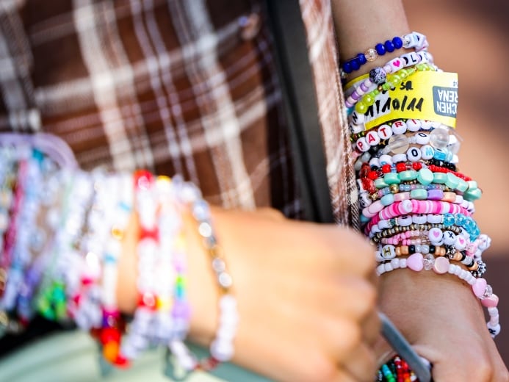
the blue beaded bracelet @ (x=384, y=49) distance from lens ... 48 cm
